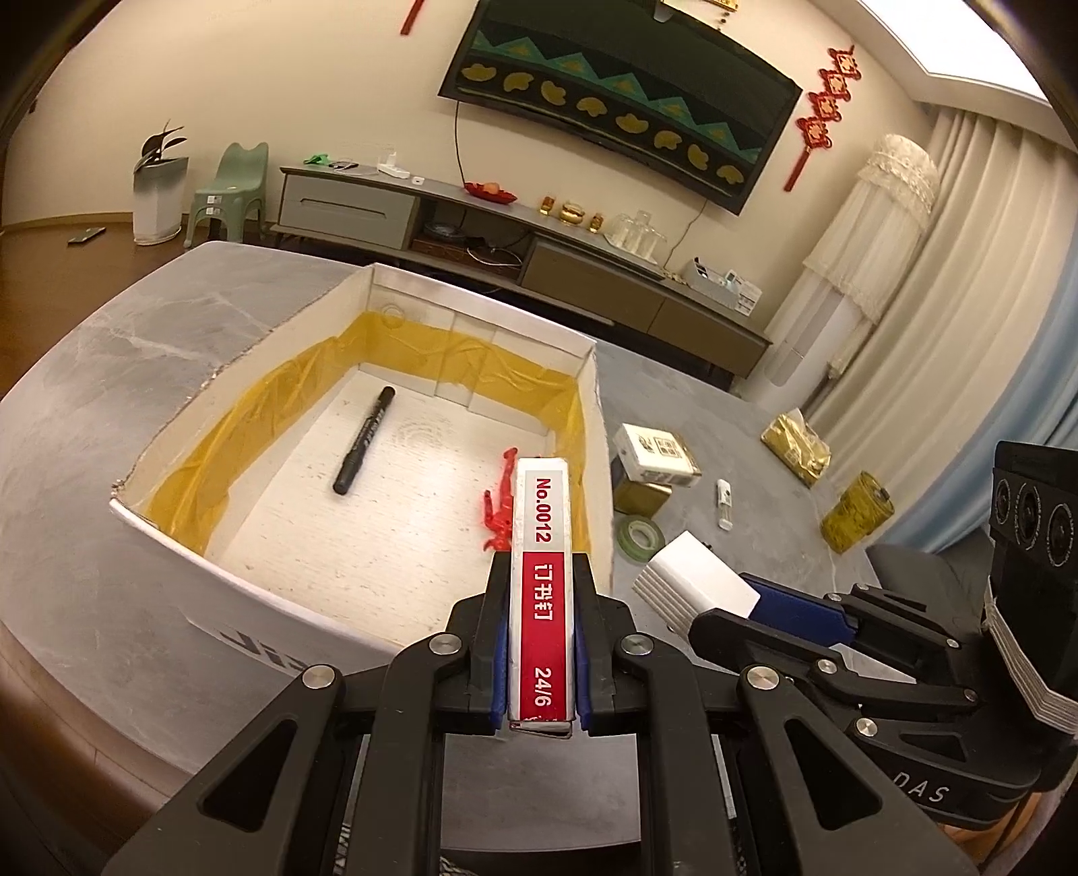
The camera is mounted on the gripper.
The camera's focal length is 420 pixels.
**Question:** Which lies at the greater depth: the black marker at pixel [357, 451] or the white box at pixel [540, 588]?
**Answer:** The black marker

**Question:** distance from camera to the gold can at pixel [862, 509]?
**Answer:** 0.47 metres

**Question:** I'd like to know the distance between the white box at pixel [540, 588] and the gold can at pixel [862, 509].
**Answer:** 0.61 metres

